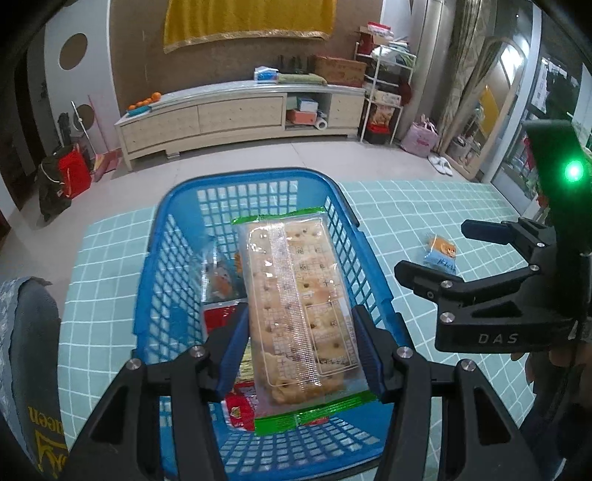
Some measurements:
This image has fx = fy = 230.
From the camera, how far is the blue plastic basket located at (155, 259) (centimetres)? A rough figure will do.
roughly 16 cm

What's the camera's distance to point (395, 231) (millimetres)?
roughly 375 mm

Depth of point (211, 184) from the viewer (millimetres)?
roughly 220 mm

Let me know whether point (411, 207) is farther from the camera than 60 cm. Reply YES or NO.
NO

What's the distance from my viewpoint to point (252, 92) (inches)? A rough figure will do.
roughly 44 in

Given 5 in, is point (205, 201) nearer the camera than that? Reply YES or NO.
NO

